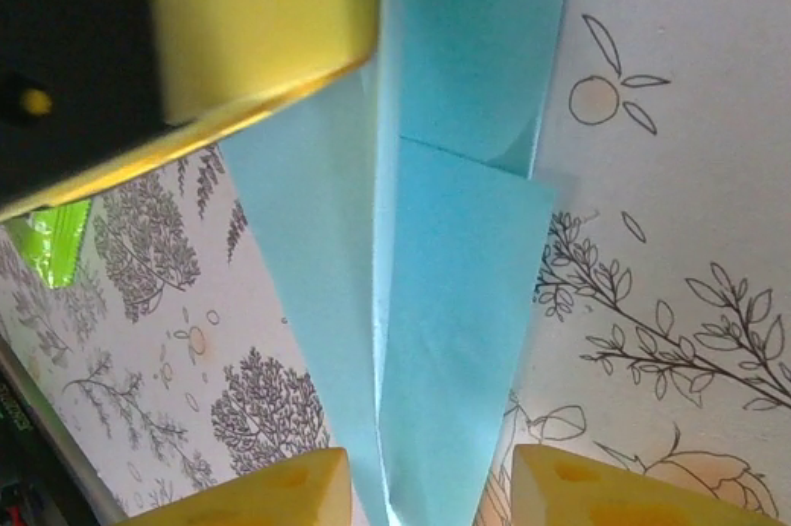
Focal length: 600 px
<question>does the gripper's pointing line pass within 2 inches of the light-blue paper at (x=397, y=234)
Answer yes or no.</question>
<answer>Yes</answer>
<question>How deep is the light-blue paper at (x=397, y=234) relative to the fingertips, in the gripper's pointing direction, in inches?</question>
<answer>1.6</answer>
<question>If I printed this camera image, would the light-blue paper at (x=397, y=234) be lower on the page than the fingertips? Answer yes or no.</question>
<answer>No</answer>
